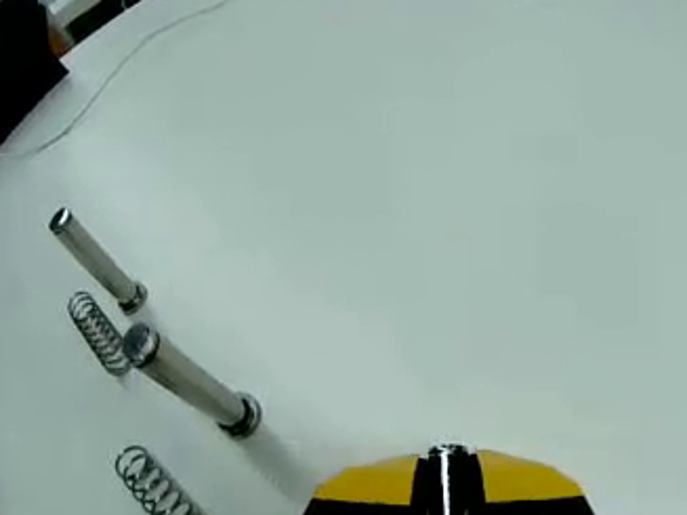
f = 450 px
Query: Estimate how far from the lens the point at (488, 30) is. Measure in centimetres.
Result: 26 centimetres
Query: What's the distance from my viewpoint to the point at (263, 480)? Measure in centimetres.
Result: 13 centimetres
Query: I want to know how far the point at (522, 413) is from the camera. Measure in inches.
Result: 5 inches
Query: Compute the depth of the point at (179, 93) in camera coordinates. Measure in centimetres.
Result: 32 centimetres
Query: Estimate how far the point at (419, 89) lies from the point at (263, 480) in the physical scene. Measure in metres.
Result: 0.21 metres
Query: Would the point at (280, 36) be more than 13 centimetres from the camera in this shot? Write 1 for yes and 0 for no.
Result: 1
